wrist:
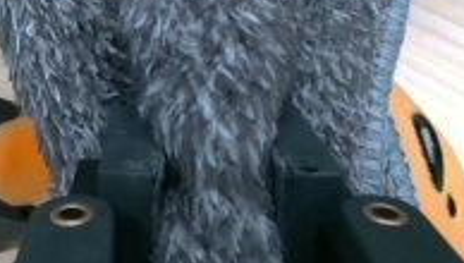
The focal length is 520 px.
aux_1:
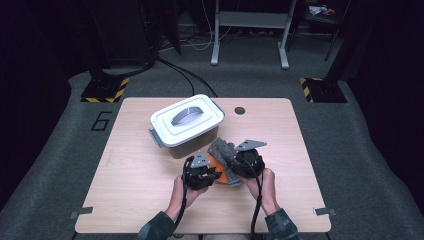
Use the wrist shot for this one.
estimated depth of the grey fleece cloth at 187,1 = 0.08 m
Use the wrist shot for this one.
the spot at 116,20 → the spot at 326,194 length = 0.05 m
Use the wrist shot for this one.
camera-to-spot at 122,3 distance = 0.09 m
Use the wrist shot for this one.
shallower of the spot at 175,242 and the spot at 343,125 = the spot at 175,242
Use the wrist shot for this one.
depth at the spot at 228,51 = 0.08 m
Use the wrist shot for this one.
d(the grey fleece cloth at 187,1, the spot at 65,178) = 0.04 m
